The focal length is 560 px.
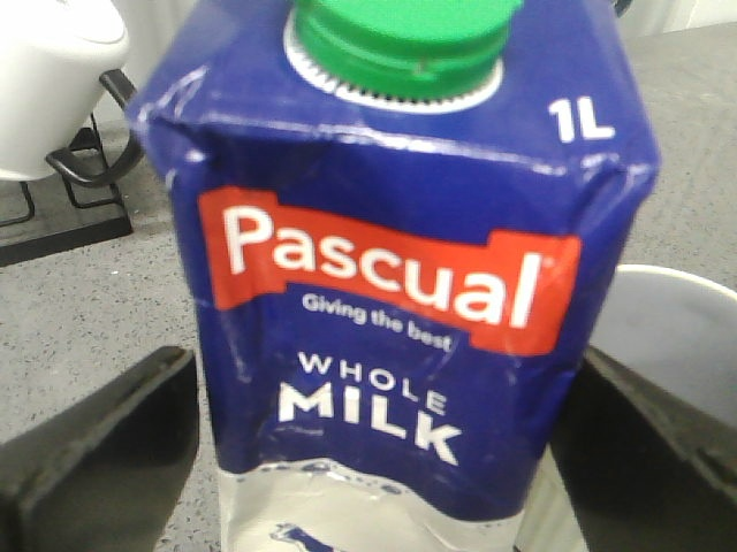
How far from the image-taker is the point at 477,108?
0.062 m

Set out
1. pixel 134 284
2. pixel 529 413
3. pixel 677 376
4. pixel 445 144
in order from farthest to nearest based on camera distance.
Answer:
pixel 134 284 > pixel 677 376 > pixel 529 413 > pixel 445 144

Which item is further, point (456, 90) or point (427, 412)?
point (427, 412)

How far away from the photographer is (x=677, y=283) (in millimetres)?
197

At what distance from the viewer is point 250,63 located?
6.5 cm

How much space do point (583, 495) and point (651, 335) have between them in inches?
5.37

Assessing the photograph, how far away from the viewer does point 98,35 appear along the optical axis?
0.273 meters

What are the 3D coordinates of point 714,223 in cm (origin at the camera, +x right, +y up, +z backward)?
(23.8, 1.9, -39.3)

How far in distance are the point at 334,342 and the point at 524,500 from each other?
0.053 metres

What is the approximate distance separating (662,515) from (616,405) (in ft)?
0.050

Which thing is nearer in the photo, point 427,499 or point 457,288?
point 457,288

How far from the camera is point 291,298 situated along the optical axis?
0.075 metres

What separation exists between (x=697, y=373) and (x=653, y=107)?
0.401m

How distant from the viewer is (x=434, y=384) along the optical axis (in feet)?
0.264

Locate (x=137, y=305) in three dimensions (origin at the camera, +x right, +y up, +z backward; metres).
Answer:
(-0.128, -0.030, -0.312)

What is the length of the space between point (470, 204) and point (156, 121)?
0.035 m

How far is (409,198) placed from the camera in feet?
0.202

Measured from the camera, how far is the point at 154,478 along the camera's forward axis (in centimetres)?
8.9

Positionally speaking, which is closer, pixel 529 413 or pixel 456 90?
pixel 456 90

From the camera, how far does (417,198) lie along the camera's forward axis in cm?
6.1

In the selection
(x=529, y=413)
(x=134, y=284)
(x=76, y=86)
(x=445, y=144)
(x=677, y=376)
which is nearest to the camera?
(x=445, y=144)

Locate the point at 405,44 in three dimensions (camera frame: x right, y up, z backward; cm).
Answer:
(0.4, 2.1, -5.7)

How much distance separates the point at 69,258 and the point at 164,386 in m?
0.292
